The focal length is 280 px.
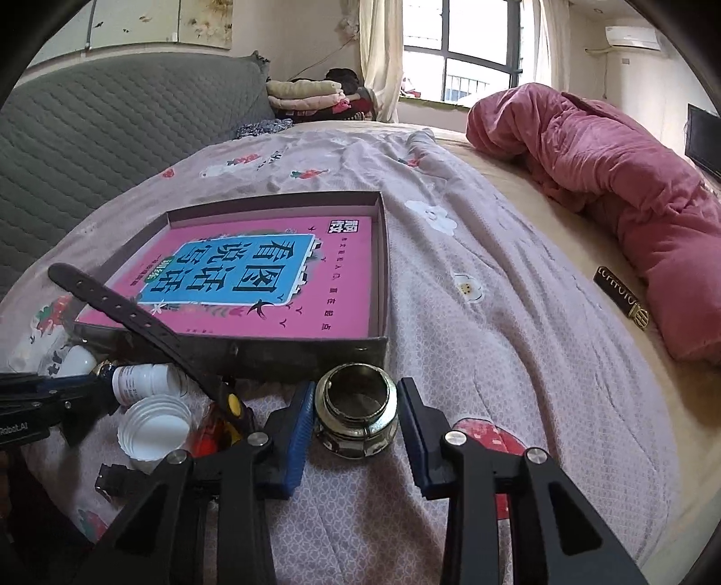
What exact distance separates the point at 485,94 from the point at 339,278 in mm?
3817

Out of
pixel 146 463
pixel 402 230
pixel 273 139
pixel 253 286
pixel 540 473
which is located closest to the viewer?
pixel 540 473

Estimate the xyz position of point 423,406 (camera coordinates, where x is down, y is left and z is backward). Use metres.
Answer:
(0.033, -0.023, -0.093)

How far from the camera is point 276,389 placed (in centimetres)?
15.1

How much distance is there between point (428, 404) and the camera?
141 millimetres

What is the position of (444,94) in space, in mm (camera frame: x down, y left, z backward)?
(-2702, -1062, -2458)

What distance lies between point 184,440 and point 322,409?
0.078 meters

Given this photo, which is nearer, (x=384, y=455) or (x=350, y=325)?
(x=384, y=455)

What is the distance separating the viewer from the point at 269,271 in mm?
228

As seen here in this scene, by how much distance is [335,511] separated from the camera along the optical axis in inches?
4.04

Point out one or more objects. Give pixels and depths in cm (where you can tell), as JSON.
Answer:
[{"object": "metal jar", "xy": [356, 416]}, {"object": "pink quilt", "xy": [631, 188]}, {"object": "bed", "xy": [518, 324], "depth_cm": 18.7}]

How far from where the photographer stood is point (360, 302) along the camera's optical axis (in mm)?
192

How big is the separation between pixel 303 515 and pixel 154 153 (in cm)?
111.0

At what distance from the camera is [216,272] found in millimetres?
228

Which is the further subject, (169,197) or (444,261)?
(169,197)

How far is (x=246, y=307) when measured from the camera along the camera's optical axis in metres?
0.192

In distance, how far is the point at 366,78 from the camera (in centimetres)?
186.9

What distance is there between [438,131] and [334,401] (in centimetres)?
160.0
